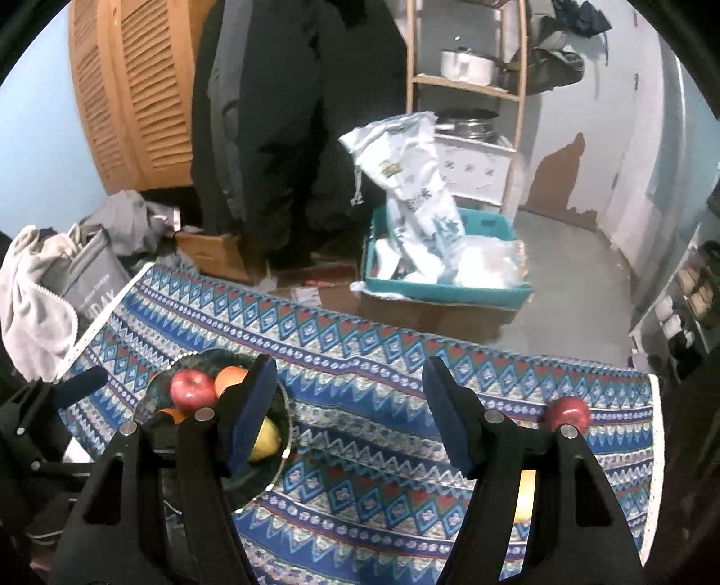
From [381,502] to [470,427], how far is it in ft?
0.872

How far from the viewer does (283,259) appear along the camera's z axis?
90.3 centimetres

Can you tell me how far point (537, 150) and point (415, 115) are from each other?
1.155 meters

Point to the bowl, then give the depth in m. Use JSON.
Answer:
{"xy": [281, 417], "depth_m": 0.297}

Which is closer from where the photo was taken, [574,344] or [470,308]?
[470,308]

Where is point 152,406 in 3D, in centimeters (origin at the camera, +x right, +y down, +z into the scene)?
(-29.2, 17.2, 31.2)

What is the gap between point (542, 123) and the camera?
38.38 inches

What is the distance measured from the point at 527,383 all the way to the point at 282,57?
0.701m

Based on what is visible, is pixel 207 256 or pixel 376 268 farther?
pixel 207 256

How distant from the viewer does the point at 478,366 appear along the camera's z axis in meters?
0.351

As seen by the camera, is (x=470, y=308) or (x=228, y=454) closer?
(x=228, y=454)

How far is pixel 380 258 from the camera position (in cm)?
60.9

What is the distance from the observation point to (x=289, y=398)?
35.9 cm

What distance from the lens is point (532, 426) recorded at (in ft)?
0.959

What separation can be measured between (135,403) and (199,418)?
1.439ft

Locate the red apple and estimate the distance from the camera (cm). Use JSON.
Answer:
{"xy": [569, 412], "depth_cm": 24.4}

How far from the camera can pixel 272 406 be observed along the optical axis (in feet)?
1.039

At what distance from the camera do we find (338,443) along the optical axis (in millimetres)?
286

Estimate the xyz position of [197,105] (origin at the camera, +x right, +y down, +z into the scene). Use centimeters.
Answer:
(-35.6, -43.8, 47.6)
